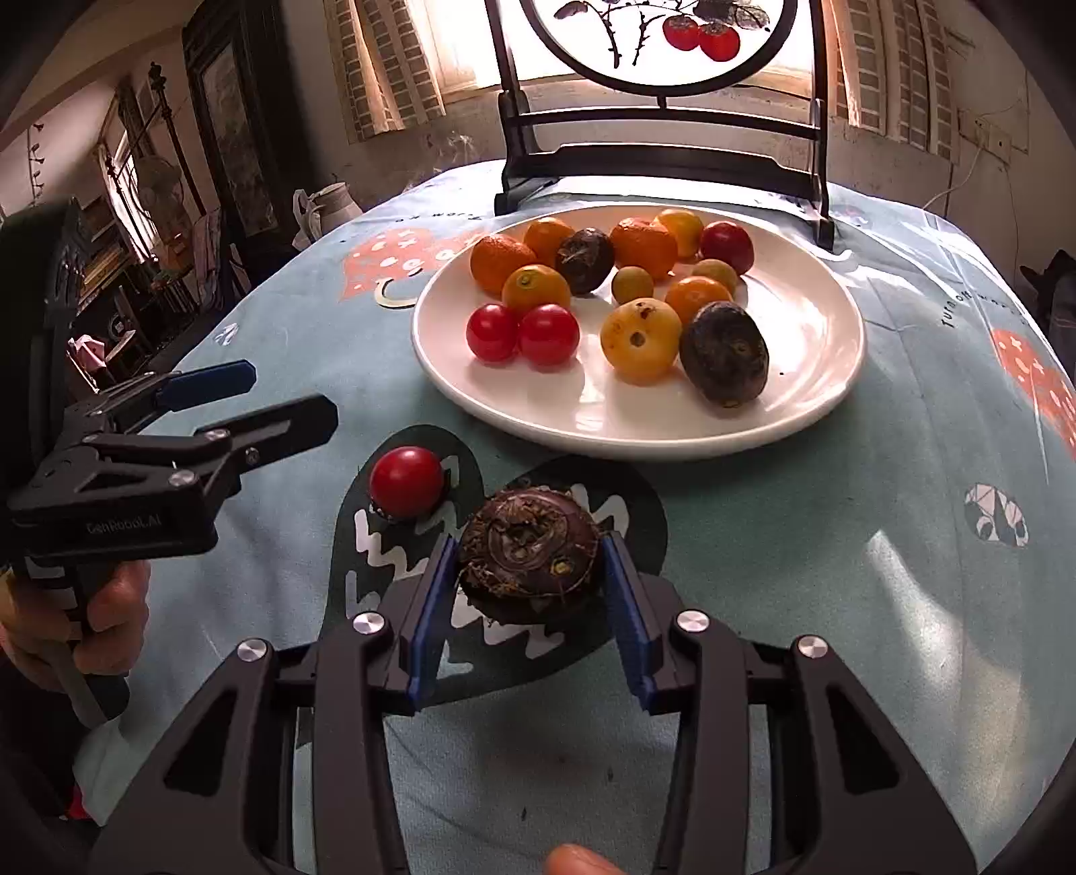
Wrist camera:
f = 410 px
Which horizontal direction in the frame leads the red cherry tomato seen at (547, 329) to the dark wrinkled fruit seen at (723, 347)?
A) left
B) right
B)

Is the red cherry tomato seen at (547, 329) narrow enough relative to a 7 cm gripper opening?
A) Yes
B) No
A)

